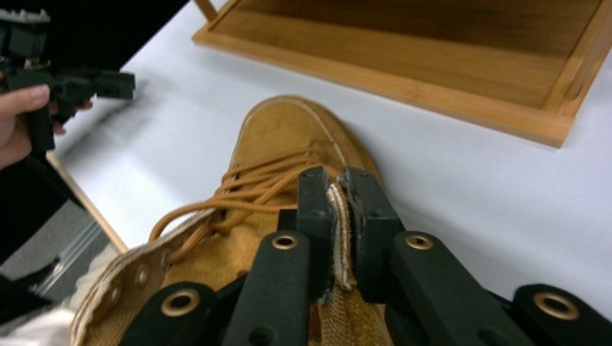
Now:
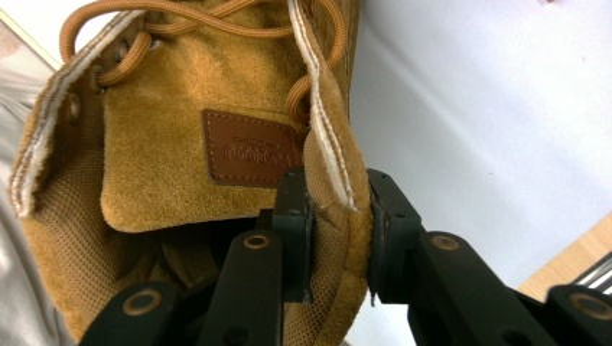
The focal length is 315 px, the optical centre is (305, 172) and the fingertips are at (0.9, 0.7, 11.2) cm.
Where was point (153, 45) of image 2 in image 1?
[212, 236]
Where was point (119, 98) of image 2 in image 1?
[178, 271]
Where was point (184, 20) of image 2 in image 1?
[236, 214]
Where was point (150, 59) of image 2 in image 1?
[208, 246]
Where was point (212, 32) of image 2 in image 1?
[256, 220]
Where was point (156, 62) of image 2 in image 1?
[213, 248]
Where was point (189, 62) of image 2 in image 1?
[236, 243]
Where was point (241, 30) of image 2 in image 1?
[276, 208]
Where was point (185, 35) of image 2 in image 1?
[236, 226]
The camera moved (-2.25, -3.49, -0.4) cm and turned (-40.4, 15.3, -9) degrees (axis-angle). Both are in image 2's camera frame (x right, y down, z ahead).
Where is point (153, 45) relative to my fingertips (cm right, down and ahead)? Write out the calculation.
Match in image 1: (212, 236)
Lens distortion: small
With the camera's turn undone = (212, 236) rotated by (40.4, -15.3, 9) degrees = (93, -41)
Shift in y = -41 - 45 = -86 px
Pixels from centre = -41 - 172 = -213 px
Depth = (focal length * move down - pixels from centre * move ahead) / shift = (315 * (-3.49) - (-213) * (-0.4)) / (-86) = (-1099.35 - 85.2) / (-86) = -1184.55 / (-86) = 13.8 cm
Right of the camera = (x - centre x) * depth / focal length = (153 - 305) * 13.8 / 315 = -6.7 cm
Down from the camera = (y - centre y) * depth / focal length = (45 - 172) * 13.8 / 315 = -5.6 cm
From the fingertips = (right, down, depth) - fingertips = (-6.7, -5.6, 13.8) - (0.9, 0.7, 11.2) = (-7.6, -6.3, 2.6) cm
Is that point where the fingertips would close? no
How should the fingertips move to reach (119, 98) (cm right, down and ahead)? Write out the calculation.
Match in image 1: (178, 271)
Lens distortion: small
With the camera's turn undone = (178, 271) rotated by (40.4, -15.3, 9) degrees = (52, -1)
Shift in y = -1 - 98 = -99 px
Pixels from centre = -1 - 172 = -173 px
Depth = (focal length * move down - pixels from centre * move ahead) / shift = (315 * (-3.49) - (-173) * (-0.4)) / (-99) = (-1099.35 - 69.2) / (-99) = -1168.55 / (-99) = 11.8 cm
Right of the camera = (x - centre x) * depth / focal length = (119 - 305) * 11.8 / 315 = -7.0 cm
Down from the camera = (y - centre y) * depth / focal length = (98 - 172) * 11.8 / 315 = -2.8 cm
From the fingertips = (right, down, depth) - fingertips = (-7.0, -2.8, 11.8) - (0.9, 0.7, 11.2) = (-7.9, -3.5, 0.6) cm
Is that point where the fingertips would close? no
